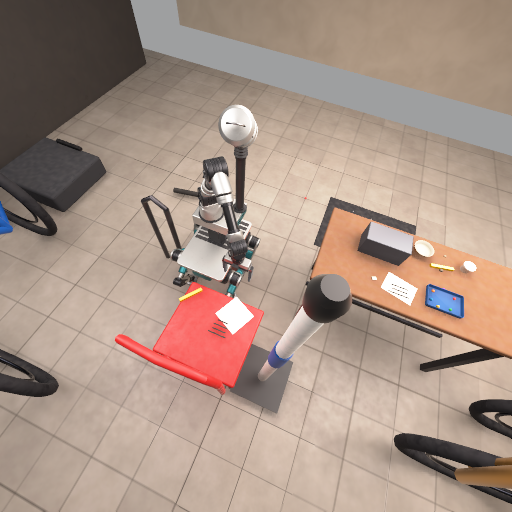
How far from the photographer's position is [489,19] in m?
3.405

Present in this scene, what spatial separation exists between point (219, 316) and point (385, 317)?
1.470 m

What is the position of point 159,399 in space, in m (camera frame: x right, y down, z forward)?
(-0.675, 1.004, 1.840)

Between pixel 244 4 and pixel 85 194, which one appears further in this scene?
pixel 244 4

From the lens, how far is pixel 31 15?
256.8cm

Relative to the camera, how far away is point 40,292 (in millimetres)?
2164

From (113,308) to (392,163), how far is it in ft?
11.434

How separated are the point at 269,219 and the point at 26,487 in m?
2.583

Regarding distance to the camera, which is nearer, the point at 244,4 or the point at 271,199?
the point at 271,199

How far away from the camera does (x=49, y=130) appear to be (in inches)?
122.72

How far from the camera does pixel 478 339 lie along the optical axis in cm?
141.2

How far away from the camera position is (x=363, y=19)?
3.864 m

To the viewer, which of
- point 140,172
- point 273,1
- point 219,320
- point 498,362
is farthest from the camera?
point 273,1

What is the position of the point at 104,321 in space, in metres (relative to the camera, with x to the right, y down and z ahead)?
(-1.200, 0.519, 2.082)

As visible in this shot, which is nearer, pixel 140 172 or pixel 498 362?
pixel 498 362

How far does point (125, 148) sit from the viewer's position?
310.2cm

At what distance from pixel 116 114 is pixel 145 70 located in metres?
1.155

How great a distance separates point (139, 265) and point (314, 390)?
1.777m

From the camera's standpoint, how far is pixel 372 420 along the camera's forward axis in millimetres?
1866

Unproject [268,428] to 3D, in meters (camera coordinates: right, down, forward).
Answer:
(0.086, 1.180, 1.799)

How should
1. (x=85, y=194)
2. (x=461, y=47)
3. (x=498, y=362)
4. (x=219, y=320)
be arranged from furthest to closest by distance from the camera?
(x=461, y=47), (x=85, y=194), (x=498, y=362), (x=219, y=320)

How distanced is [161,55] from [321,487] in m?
5.726

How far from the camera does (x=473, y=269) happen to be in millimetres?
1577
